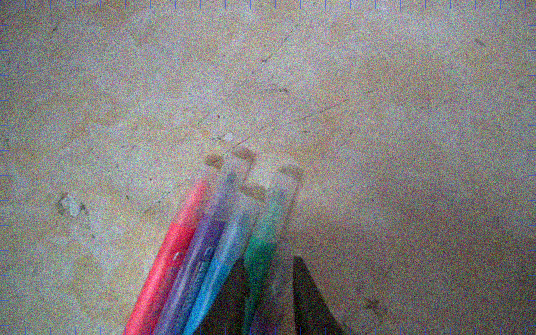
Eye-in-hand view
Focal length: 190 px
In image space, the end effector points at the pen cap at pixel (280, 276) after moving down.
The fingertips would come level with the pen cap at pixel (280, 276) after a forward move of 0.6 centimetres.
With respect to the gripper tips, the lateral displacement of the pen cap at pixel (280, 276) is 0.5 centimetres to the right.
